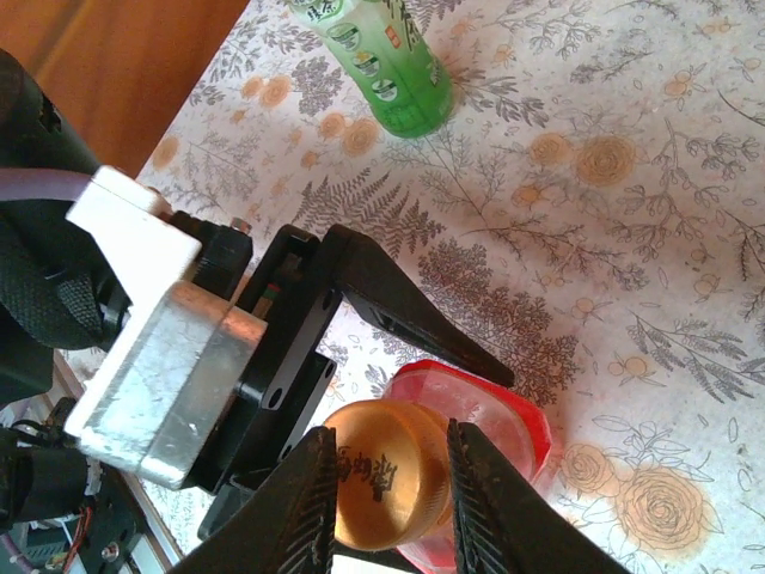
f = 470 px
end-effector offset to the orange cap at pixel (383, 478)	left by 0.2 centimeters, then down by 0.3 centimeters, then back by 0.6 centimeters
